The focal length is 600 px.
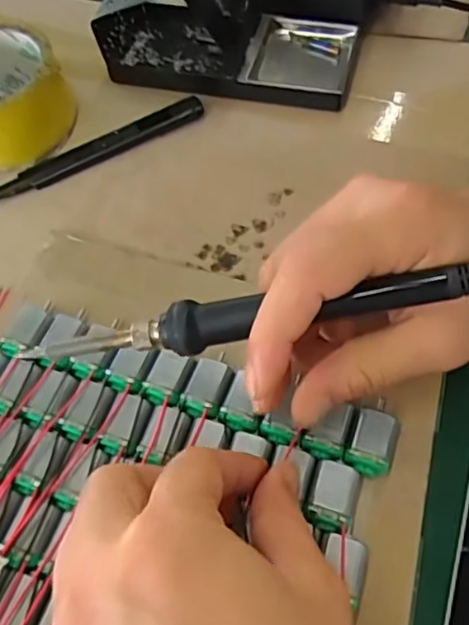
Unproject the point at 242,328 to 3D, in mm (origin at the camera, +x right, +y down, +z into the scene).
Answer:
(3, 6, 239)

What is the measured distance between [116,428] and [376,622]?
0.436 ft

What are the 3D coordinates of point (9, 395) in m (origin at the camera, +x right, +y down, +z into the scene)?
(-0.106, 0.038, 0.292)

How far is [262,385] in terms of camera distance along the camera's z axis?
0.222 meters

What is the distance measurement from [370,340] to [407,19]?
0.263 meters

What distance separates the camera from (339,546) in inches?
9.79

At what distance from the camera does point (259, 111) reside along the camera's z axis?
380mm

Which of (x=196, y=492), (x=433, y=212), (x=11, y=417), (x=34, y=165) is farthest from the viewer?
(x=34, y=165)

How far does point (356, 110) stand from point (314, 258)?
0.197 metres

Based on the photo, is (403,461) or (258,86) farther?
(258,86)

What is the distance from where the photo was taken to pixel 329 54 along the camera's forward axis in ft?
1.276

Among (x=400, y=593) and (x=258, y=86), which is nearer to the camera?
(x=400, y=593)

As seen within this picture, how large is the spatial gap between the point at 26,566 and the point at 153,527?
4.41 inches

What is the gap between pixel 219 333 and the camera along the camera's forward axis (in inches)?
9.43

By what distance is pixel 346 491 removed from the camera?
25.7 centimetres

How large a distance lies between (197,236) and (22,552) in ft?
0.574

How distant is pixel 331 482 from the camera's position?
25.8cm

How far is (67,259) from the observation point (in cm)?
34.1

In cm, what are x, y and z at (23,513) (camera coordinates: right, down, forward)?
(-8.9, 8.5, 26.9)

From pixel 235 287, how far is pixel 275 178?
0.245 ft

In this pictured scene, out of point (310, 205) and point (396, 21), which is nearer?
point (310, 205)

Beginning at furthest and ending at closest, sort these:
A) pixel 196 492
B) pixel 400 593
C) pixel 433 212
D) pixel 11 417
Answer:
pixel 11 417
pixel 400 593
pixel 433 212
pixel 196 492

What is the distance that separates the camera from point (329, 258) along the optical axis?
8.38 inches
